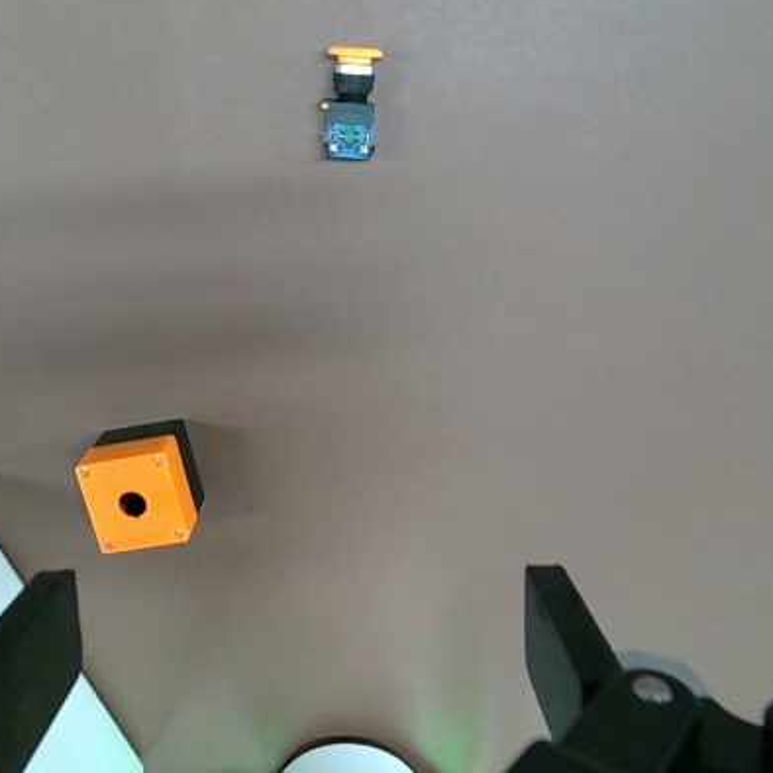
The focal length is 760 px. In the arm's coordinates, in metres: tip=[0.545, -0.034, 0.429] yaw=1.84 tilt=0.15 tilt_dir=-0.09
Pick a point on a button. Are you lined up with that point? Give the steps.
Button: at (352, 106)
Going straight down, the gripper lands at: (361, 239)
Gap right in the picture: about -0.005 m
Gap up in the picture: about 0.099 m
Picture right, in the arm's axes = (cos(yaw), sin(yaw)) = (cos(1.84), sin(1.84)) = (-0.266, 0.964)
Picture up, in the arm's axes = (-sin(yaw), cos(yaw)) = (-0.964, -0.266)
Move = gap right * picture right + gap up * picture up = -0.005 * (-0.266, 0.964) + 0.099 * (-0.964, -0.266) = (-0.094, -0.031) m
Goal = tip + move = (0.545, -0.034) + (-0.094, -0.031) = (0.451, -0.065) m
Distance to move = sqrt((-0.094)^2 + (-0.031)^2) = 0.099 m
Lined up (within 0.02 m)? 0.099 >= 0.02, so no
